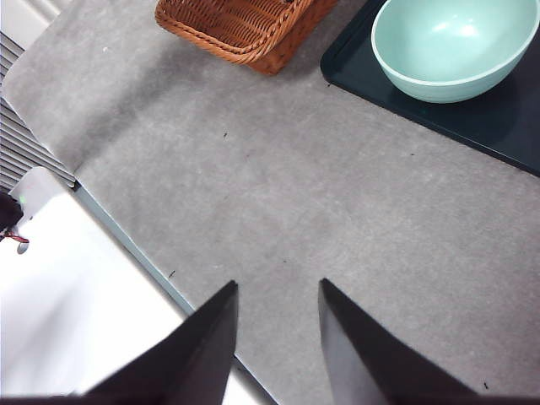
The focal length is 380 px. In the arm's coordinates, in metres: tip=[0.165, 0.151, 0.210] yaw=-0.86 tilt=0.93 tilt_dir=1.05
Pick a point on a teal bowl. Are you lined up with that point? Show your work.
Teal bowl: at (445, 51)
Where the gripper would land if lowered straight down: (380, 356)
Gap right in the image ≈ 0.090 m
Gap up in the image ≈ 0.256 m
Image right, in the arm's axes = (cos(yaw), sin(yaw)) = (cos(-0.86), sin(-0.86)) = (0.652, -0.758)
Image up, in the arm's axes = (-sin(yaw), cos(yaw)) = (0.758, 0.652)
Move = gap right * image right + gap up * image up = 0.090 * (0.652, -0.758) + 0.256 * (0.758, 0.652) = (0.253, 0.099) m
New position = tip + move = (0.165, 0.151) + (0.253, 0.099) = (0.418, 0.250) m
Length of the move = sqrt(0.253^2 + 0.099^2) = 0.272 m
Lined up (within 0.02 m)? 0.272 >= 0.02, so no
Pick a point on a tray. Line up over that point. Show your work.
Tray: at (498, 122)
Where the gripper would land if lowered straight down: (380, 356)
Gap right in the image ≈ 0.114 m
Gap up in the image ≈ 0.171 m
Image right, in the arm's axes = (cos(yaw), sin(yaw)) = (cos(-0.86), sin(-0.86)) = (0.652, -0.758)
Image up, in the arm's axes = (-sin(yaw), cos(yaw)) = (0.758, 0.652)
Move = gap right * image right + gap up * image up = 0.114 * (0.652, -0.758) + 0.171 * (0.758, 0.652) = (0.204, 0.025) m
New position = tip + move = (0.165, 0.151) + (0.204, 0.025) = (0.369, 0.176) m
Length of the move = sqrt(0.204^2 + 0.025^2) = 0.206 m
Lined up before moving (within 0.02 m)? 0.206 >= 0.02, so no
